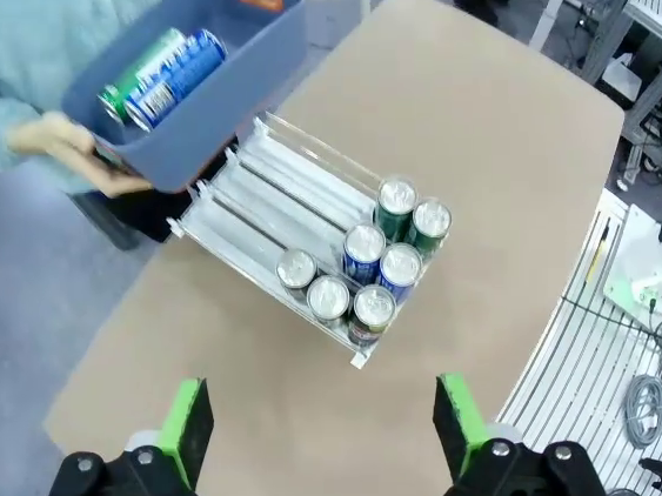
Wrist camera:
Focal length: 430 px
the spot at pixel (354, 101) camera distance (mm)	750
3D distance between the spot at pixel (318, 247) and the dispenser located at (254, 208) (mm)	126
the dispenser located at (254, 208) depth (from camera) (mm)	686
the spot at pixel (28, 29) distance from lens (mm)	368
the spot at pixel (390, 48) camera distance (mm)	791
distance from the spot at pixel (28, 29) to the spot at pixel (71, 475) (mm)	532
